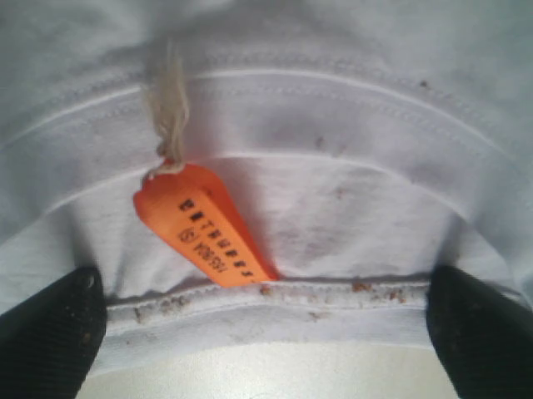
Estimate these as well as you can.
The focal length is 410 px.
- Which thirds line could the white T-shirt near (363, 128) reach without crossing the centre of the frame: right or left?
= right
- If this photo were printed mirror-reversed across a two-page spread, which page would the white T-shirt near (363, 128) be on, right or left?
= left
